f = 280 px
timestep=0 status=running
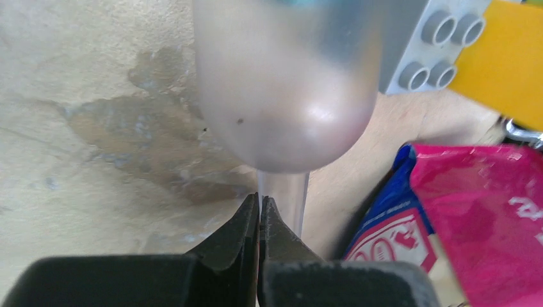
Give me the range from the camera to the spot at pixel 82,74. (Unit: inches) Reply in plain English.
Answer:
Seen from the camera, the spot at pixel 82,74 lies at a depth of 3.3 inches.
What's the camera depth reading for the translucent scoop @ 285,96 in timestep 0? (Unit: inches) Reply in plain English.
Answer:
The z-distance from the camera to the translucent scoop @ 285,96 in timestep 0 is 4.0 inches.
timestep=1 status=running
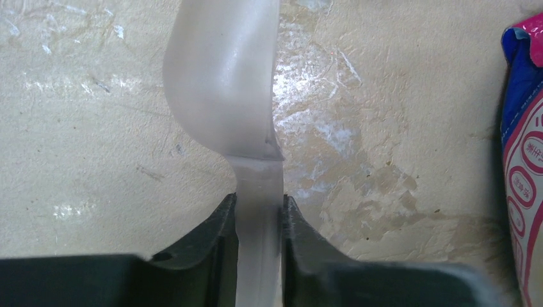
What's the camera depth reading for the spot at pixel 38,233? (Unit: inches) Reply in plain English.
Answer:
The spot at pixel 38,233 has a depth from the camera of 5.2 inches.
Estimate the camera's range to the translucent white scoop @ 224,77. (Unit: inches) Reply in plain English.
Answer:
In this image, the depth of the translucent white scoop @ 224,77 is roughly 5.3 inches.
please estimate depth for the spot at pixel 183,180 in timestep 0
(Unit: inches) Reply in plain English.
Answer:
The camera is separated from the spot at pixel 183,180 in timestep 0 by 4.9 inches.
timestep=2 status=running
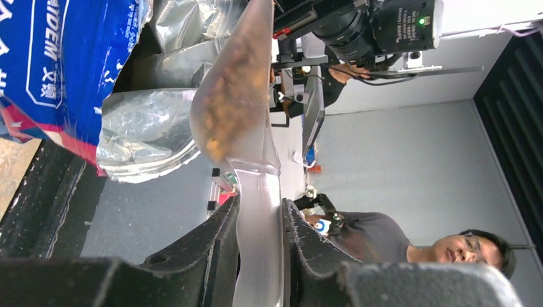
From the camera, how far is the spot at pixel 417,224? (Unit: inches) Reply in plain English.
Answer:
Along the camera's viewing axis, the spot at pixel 417,224 is 109.7 inches out.
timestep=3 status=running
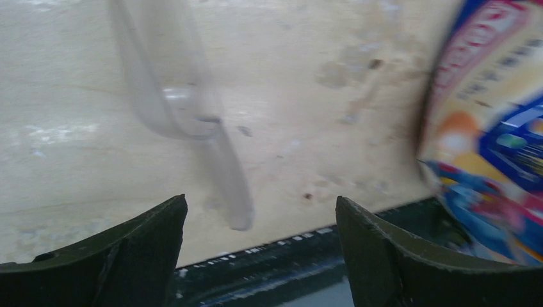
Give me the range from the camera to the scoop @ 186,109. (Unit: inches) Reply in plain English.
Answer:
The z-distance from the camera to the scoop @ 186,109 is 8.3 inches.
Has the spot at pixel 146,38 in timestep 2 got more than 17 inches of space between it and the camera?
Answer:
No.
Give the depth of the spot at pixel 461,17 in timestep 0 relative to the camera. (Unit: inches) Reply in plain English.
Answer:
The camera sees the spot at pixel 461,17 in timestep 0 at a depth of 3.3 inches.
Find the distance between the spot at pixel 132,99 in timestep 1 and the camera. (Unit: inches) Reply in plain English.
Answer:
From the lens, the spot at pixel 132,99 in timestep 1 is about 5.1 inches away.
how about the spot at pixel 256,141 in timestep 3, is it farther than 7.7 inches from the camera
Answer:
Yes.
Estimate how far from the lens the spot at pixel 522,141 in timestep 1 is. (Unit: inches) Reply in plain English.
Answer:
The spot at pixel 522,141 in timestep 1 has a depth from the camera of 5.9 inches.
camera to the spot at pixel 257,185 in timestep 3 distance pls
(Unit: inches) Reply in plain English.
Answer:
Relative to the camera, the spot at pixel 257,185 in timestep 3 sits at a depth of 10.6 inches.
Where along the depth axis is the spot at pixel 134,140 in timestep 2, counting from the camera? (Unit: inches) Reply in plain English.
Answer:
The spot at pixel 134,140 in timestep 2 lies at roughly 8.0 inches from the camera.
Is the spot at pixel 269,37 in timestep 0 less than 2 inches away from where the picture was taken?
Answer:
No.
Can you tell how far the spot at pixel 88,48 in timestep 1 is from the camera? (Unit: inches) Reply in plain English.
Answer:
Judging by eye, the spot at pixel 88,48 in timestep 1 is 4.7 inches from the camera.
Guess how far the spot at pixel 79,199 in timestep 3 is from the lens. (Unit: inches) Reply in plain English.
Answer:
Seen from the camera, the spot at pixel 79,199 in timestep 3 lies at a depth of 8.2 inches.
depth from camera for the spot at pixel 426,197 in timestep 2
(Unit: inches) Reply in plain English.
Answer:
The range from the camera to the spot at pixel 426,197 in timestep 2 is 113.1 inches.
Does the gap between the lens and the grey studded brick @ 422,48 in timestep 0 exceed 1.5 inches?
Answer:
Yes.
